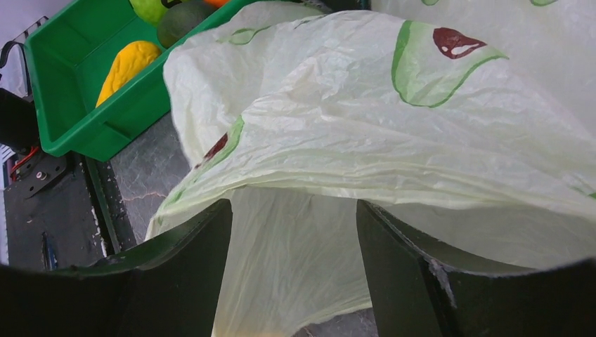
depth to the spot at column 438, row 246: 3.4 inches
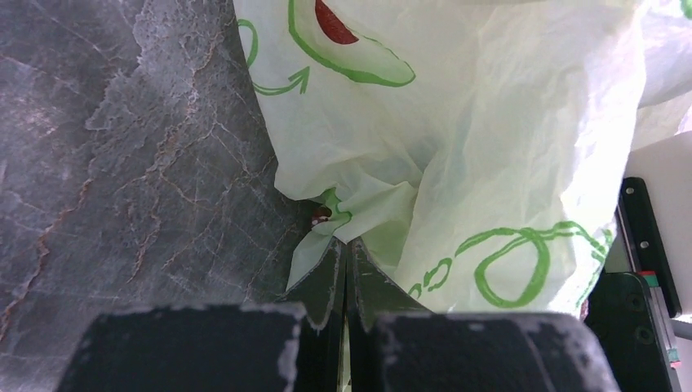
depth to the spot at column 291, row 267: 7.0 inches
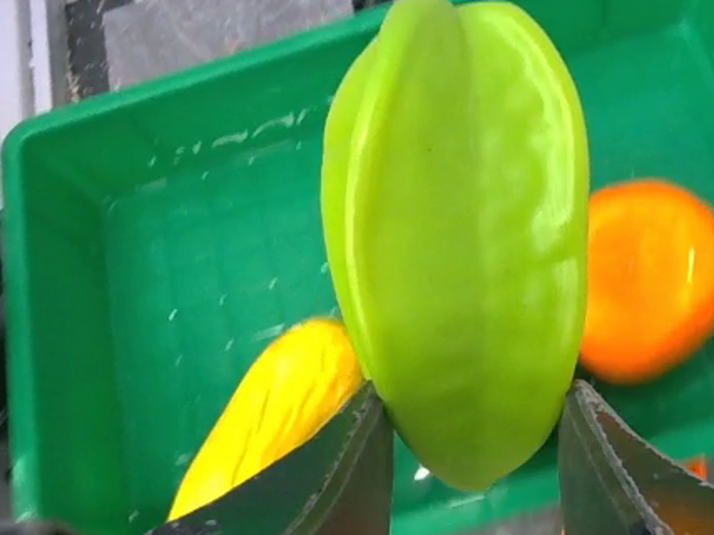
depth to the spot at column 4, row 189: 14.8 inches
